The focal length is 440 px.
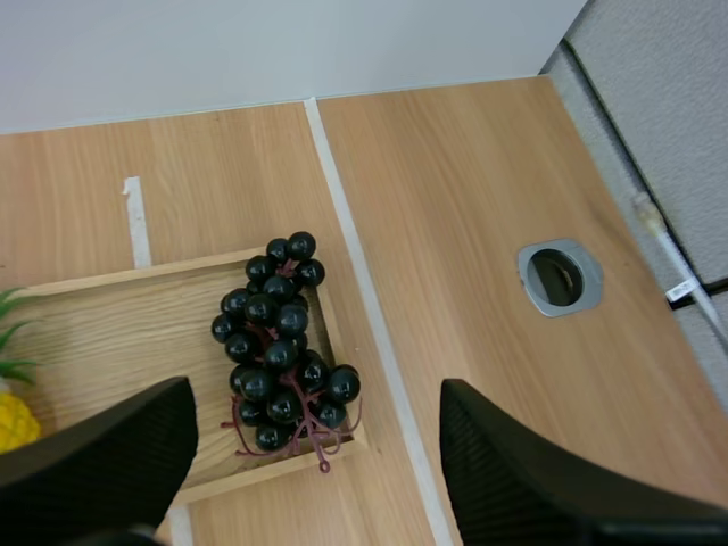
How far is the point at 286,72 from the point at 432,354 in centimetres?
26.6

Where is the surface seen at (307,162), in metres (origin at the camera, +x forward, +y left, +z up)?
(0.389, 0.052, 0.102)

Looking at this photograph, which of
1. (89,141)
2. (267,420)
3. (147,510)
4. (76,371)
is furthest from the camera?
(89,141)

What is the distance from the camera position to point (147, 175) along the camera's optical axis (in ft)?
1.178

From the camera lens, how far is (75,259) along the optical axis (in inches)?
12.83

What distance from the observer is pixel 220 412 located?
0.981 ft

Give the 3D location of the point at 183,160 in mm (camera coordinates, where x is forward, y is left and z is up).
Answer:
(369, 154, 98)

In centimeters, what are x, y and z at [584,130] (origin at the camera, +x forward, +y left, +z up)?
(44.9, -22.3, 15.1)

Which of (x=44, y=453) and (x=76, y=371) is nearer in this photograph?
(x=44, y=453)

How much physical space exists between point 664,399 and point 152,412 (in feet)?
1.348

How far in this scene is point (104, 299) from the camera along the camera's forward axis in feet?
1.018

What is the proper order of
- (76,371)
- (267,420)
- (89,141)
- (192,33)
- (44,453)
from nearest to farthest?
(44,453)
(267,420)
(76,371)
(192,33)
(89,141)

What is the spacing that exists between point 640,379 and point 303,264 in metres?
0.300

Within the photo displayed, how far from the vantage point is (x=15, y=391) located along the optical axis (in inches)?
11.11

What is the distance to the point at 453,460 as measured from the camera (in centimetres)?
10.0

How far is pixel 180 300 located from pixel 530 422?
0.281 meters

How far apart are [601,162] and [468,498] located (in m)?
0.440

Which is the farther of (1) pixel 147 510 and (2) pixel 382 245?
(2) pixel 382 245

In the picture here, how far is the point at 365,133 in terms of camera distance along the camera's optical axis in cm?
41.0

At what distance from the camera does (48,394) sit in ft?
0.934

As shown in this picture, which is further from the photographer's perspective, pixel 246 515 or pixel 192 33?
pixel 192 33

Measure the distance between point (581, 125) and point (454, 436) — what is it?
0.448 m

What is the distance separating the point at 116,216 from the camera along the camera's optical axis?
0.343m
